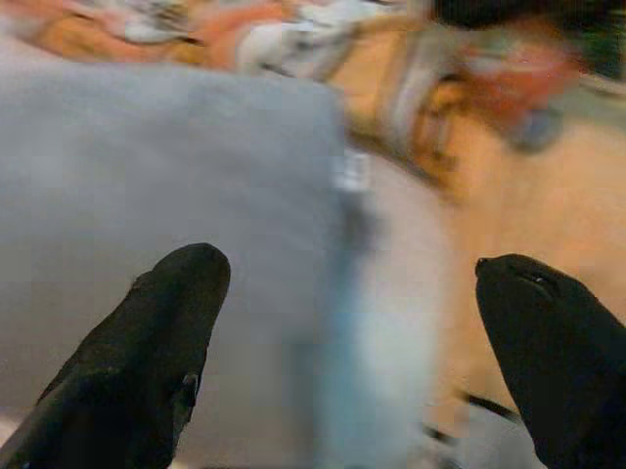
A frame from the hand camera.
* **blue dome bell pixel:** can't see any blue dome bell
* **est. distance the small white tag @ 350,172 to the point at 324,159:** 3.0 cm
* **the point at 585,224 depth from viewpoint:** 27.5 cm
* **depth separation the point at 274,158 to the point at 587,191:** 6.9 cm
